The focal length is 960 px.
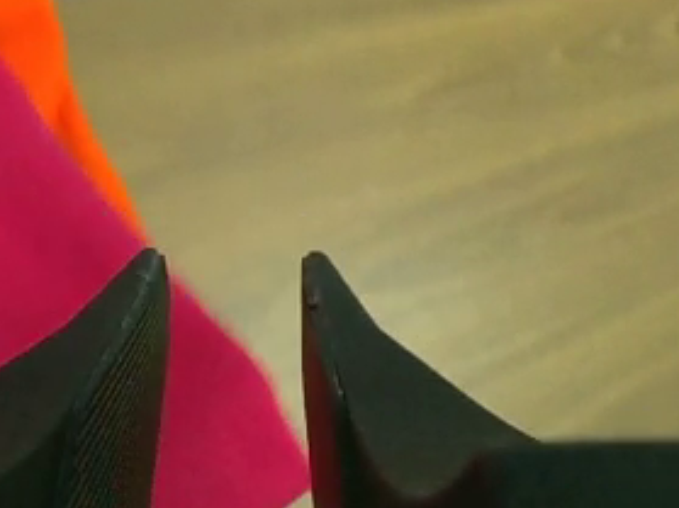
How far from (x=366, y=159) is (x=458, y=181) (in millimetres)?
47

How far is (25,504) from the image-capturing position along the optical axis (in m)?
0.067

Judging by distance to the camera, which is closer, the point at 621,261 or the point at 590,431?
the point at 590,431

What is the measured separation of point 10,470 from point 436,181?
35.2 cm

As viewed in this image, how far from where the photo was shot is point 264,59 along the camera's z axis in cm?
37.9

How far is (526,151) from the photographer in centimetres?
44.0

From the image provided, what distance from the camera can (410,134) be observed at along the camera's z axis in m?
0.408

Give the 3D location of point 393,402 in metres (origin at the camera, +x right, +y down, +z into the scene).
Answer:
(0.005, 0.013, 0.089)

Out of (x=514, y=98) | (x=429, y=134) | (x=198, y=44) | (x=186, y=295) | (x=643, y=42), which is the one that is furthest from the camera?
(x=643, y=42)

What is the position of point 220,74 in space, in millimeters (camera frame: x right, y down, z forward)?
(-47, -71, 367)

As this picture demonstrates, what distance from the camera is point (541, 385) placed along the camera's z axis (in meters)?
0.412

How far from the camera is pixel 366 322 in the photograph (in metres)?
0.113

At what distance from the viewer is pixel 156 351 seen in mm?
135

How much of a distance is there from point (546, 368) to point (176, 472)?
22.4 cm

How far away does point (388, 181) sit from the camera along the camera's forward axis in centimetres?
39.6

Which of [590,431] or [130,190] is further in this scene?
[590,431]

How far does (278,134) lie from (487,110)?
0.363 ft

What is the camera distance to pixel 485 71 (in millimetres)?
439

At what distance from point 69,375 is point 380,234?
0.298 meters

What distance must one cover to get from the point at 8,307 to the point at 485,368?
22.2cm

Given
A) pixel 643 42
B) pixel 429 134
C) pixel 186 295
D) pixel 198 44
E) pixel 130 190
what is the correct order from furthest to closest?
pixel 643 42 > pixel 429 134 > pixel 198 44 > pixel 130 190 > pixel 186 295

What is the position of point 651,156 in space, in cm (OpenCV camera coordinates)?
(15.4, -4.9, 48.3)

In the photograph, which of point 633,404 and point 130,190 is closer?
point 130,190
